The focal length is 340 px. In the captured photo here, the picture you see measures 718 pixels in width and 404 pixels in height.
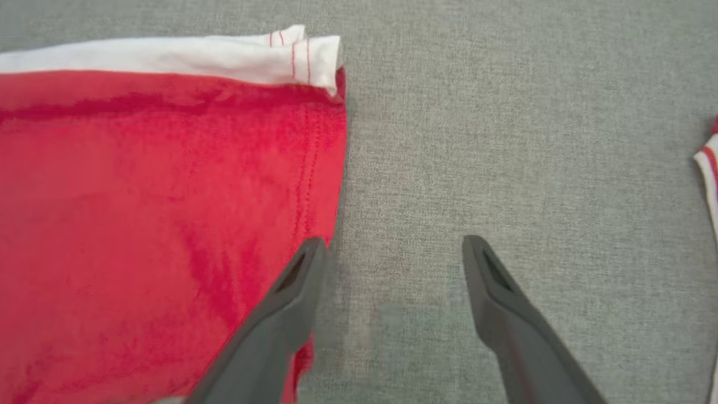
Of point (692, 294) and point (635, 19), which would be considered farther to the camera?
point (635, 19)

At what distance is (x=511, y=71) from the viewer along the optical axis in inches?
6.75

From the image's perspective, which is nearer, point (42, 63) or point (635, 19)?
point (42, 63)

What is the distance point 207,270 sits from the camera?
141 millimetres

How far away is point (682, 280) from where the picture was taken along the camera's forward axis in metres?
0.14

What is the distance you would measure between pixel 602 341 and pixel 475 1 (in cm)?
18.0

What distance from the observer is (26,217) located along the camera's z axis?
0.15 metres

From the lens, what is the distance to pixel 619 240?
14.7 centimetres

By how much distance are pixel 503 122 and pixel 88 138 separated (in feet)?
0.62

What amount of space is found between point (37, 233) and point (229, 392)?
14.1cm

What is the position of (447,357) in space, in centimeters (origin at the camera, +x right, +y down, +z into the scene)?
(3.7, 6.5, 13.8)

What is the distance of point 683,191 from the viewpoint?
153mm

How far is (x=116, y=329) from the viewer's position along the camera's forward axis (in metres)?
0.13

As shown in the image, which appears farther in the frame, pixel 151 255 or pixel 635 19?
pixel 635 19

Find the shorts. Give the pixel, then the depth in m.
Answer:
(123, 233), 0.145 m

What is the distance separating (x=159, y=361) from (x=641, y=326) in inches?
7.89

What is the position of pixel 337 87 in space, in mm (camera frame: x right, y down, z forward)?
(-9, -46, 141)

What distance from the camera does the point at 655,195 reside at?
152mm
